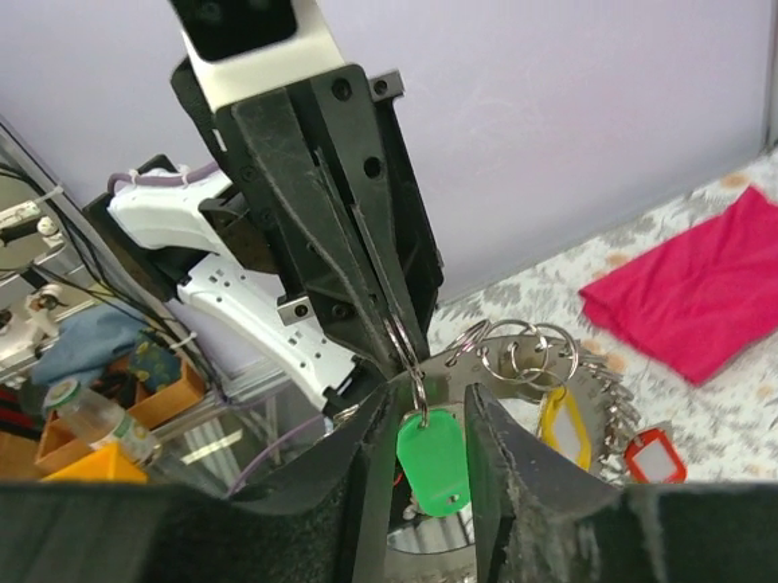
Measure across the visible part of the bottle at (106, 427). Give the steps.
True span ≈ 16.6 cm
Edge pixels: (52, 387), (150, 460)
Span in pixels = √((150 - 52)² + (460 - 387)²) = 122 px
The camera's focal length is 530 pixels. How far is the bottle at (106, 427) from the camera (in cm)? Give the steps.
Depth = focal length × true span / span in pixels = 530 × 16.6 / 122 = 72.1 cm
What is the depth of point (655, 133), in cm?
82.9
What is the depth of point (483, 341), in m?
0.18
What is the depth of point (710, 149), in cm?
87.5
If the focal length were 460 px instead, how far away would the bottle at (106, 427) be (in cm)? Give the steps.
Depth = focal length × true span / span in pixels = 460 × 16.6 / 122 = 62.6 cm
